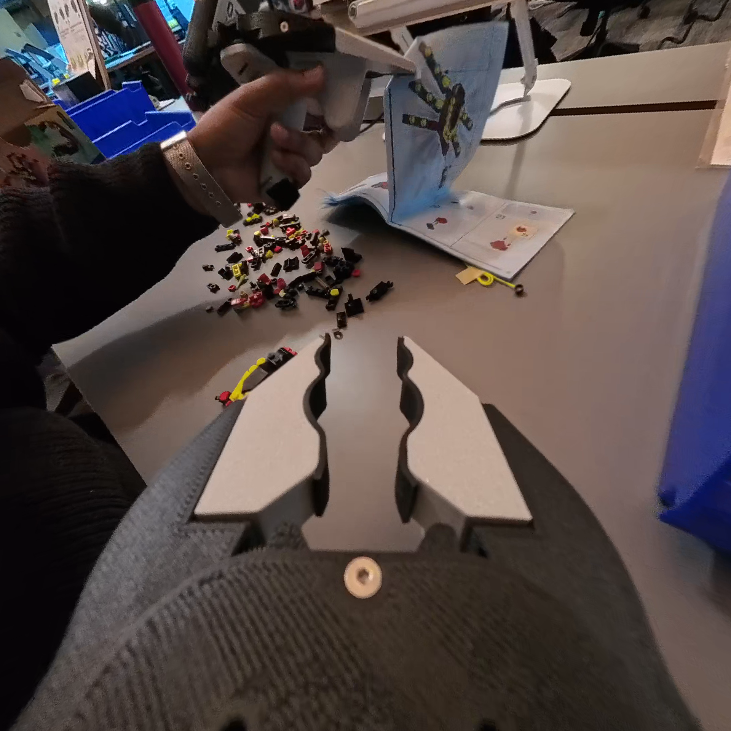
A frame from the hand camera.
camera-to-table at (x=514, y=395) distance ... 19.5 cm
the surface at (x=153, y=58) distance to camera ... 301.6 cm
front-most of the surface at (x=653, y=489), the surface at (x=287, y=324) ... The surface at (x=653, y=489)
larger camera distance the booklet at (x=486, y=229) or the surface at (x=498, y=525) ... The booklet at (x=486, y=229)
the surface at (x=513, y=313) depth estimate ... 23.1 cm
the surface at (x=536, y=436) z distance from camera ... 17.8 cm
